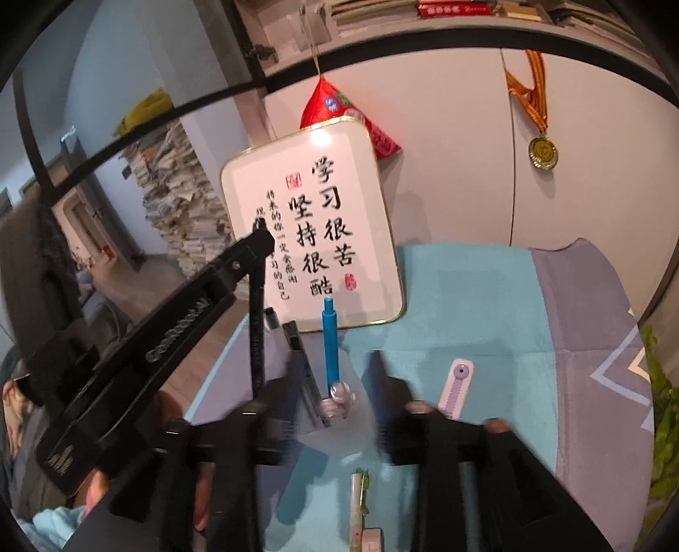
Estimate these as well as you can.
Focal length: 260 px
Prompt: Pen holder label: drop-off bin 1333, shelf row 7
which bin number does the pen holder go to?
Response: The pen holder goes to bin 1333.

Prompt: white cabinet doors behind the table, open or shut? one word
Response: Shut

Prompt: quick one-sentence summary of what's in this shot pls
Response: A gripper reaches over a cloth-covered table with a holder of pens and a framed board of Chinese calligraphy, with a medal hanging on the white cabinet behind.

Prompt: Camera distance of pixel (243, 198) (cm)? Just the number.
Response: 29.1

Prompt: Find the depth of the framed calligraphy board at (314, 221). Report lengths in cm. Just the number.
Response: 28.4

Prompt: Estimate how far from the lens the teal cloth at (467, 297) is. Report lengths in cm. Just the number.
Response: 29.7

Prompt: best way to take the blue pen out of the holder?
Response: Grip it lightly near the top and lift it straight up so the holder doesn't tip.

